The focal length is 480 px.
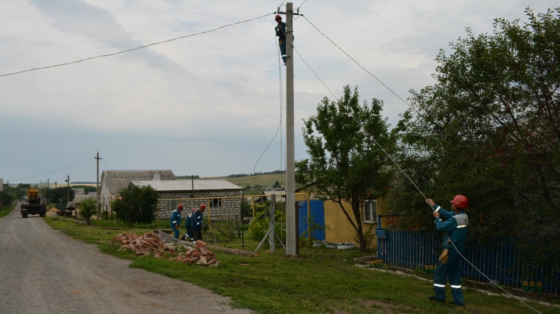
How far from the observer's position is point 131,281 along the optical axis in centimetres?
953

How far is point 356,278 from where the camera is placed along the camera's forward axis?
11.0 m

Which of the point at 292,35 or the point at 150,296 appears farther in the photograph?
the point at 292,35

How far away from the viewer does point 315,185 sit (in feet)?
52.7

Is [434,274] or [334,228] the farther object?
[334,228]

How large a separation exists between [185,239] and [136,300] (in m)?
10.2

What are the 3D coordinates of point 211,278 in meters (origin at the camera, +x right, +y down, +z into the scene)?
(-1.40, 2.49, 9.79)

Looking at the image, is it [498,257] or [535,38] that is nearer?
[535,38]

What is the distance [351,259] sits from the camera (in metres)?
14.7

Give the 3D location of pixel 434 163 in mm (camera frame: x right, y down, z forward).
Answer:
(3757, 148, 11656)

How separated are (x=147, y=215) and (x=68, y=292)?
82.2ft

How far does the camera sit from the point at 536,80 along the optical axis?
8.71 m

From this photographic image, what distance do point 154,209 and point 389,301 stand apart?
26893 millimetres

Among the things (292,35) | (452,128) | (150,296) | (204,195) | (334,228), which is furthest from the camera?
(204,195)

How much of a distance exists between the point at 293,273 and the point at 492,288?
4.42m

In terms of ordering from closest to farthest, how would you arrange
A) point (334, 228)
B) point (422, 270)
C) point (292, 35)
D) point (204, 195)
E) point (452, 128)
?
point (452, 128)
point (422, 270)
point (292, 35)
point (334, 228)
point (204, 195)

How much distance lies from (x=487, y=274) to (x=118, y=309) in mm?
7895

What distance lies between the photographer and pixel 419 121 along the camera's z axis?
12.2 meters

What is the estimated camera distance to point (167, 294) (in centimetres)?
838

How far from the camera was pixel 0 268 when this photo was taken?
11273 mm

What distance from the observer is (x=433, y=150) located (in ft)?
36.6

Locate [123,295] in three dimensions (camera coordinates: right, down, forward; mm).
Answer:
(-2679, 2364, 8188)

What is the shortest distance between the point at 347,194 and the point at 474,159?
6.37 metres
